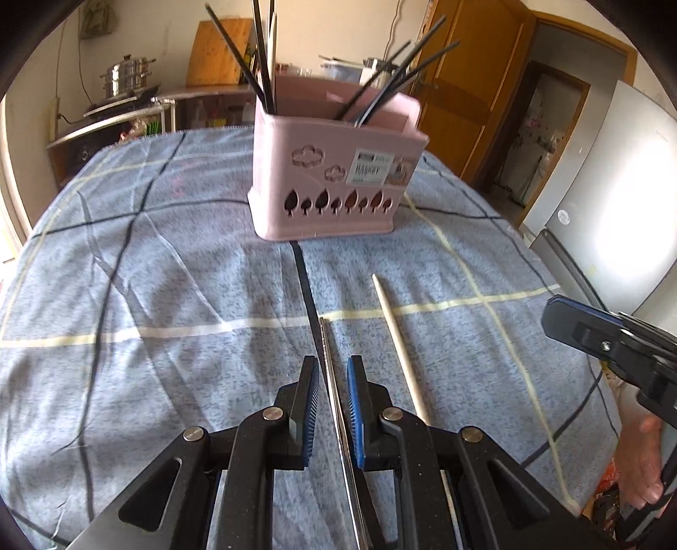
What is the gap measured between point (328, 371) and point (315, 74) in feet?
5.332

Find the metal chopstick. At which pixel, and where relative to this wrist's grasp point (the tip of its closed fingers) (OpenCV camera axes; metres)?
[331, 382], offset (-0.002, 0.018, 0.023)

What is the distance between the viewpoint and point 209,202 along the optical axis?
0.788 feet

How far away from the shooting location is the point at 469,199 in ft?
1.321

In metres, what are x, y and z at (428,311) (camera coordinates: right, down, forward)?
(0.078, 0.013, 0.207)

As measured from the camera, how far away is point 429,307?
211mm

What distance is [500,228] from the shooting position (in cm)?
35.6

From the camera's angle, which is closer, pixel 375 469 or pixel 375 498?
pixel 375 469

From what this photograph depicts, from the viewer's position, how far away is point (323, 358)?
16.3cm

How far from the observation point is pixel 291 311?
0.180 meters

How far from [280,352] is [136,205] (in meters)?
0.241

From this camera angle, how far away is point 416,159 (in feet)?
0.692

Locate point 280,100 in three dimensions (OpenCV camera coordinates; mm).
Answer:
(-45, -160, 166)

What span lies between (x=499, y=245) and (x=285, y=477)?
372 mm

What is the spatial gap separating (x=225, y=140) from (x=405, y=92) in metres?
1.192

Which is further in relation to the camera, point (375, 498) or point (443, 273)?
point (443, 273)

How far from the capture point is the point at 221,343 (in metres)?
0.151

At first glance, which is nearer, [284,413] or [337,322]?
[284,413]
